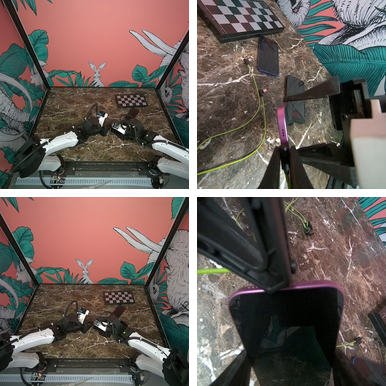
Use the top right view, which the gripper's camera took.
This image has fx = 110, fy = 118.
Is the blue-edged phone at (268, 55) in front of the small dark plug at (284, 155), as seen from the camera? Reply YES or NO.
NO
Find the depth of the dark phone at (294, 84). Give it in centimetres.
36.0 cm
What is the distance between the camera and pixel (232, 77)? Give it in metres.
0.251 m
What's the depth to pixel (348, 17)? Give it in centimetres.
48.8 cm
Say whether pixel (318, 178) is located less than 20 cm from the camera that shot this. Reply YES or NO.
NO
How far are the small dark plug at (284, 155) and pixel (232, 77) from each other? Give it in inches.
9.1 in
